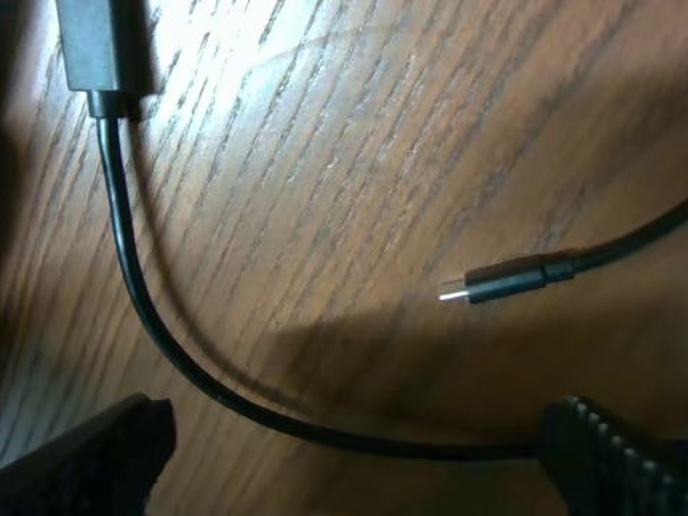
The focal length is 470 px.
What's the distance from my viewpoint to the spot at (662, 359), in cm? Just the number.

12.0

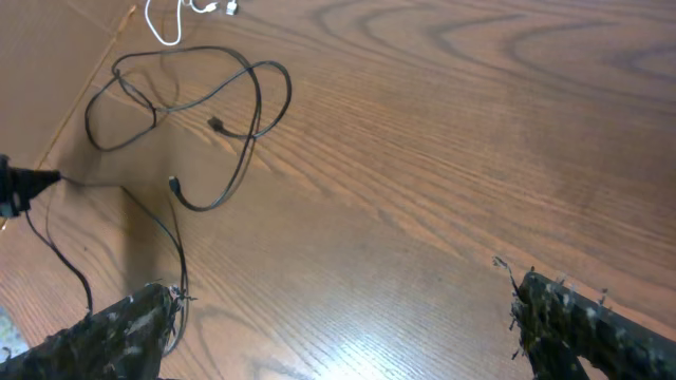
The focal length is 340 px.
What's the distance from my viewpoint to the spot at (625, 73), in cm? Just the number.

33.1

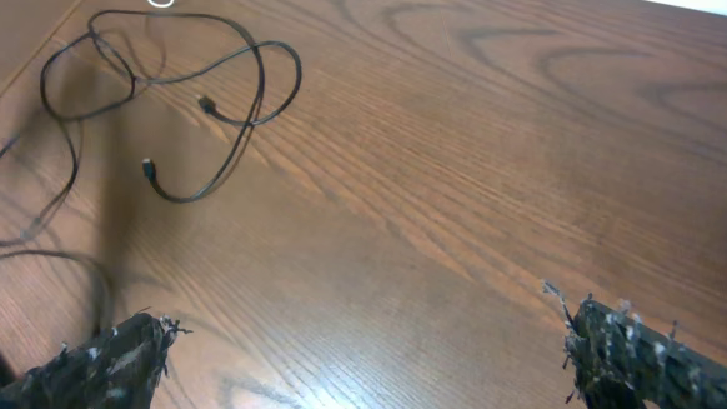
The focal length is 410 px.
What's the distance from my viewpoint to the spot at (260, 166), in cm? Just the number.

49.2

